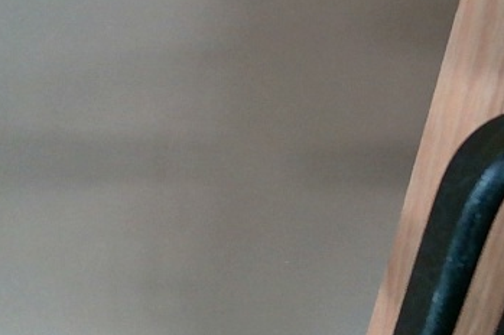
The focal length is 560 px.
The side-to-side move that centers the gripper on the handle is 4.7 cm to the right.
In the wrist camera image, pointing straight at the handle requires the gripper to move up.
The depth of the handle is 10.6 cm.
